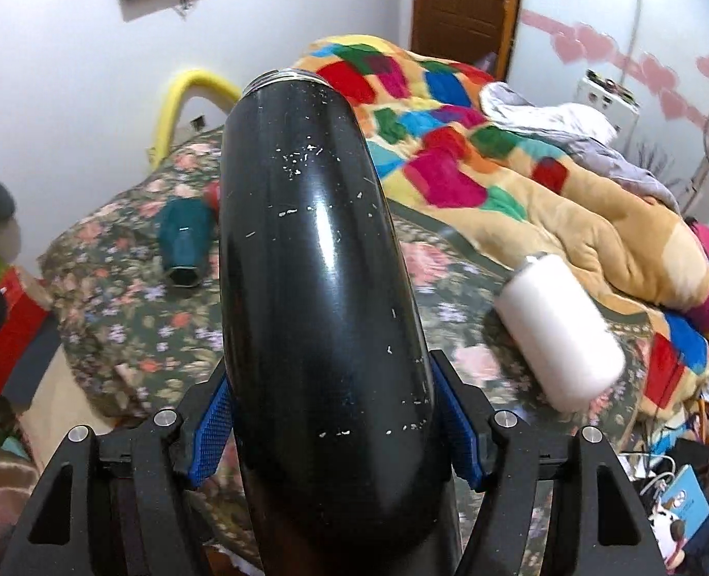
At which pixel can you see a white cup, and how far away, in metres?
(560, 331), 0.224 metres

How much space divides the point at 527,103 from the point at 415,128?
43.0 cm

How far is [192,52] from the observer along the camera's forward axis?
3.050 feet

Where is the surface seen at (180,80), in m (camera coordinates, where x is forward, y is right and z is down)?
(0.951, -0.694, -0.846)

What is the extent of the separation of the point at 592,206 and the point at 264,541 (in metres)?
0.702

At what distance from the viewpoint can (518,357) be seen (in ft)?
0.934

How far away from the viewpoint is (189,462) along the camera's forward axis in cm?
5.8

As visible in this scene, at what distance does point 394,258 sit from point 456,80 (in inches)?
38.67

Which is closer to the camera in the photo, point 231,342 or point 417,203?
point 231,342

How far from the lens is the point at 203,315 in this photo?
1.034 feet

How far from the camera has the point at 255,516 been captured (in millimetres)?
69

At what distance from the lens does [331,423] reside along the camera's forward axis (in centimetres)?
6.7

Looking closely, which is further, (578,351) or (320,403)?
(578,351)

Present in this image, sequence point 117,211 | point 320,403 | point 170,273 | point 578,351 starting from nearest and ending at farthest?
point 320,403
point 578,351
point 170,273
point 117,211

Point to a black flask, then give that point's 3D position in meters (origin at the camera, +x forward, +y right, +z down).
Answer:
(320, 295), at (0.074, -0.008, 0.002)

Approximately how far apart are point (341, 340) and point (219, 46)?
1.547m

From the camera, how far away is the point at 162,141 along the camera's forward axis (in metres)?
1.025

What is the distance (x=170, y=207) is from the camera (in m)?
0.314

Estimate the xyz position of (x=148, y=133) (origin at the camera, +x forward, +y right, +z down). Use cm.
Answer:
(99.9, -83.9, -63.6)
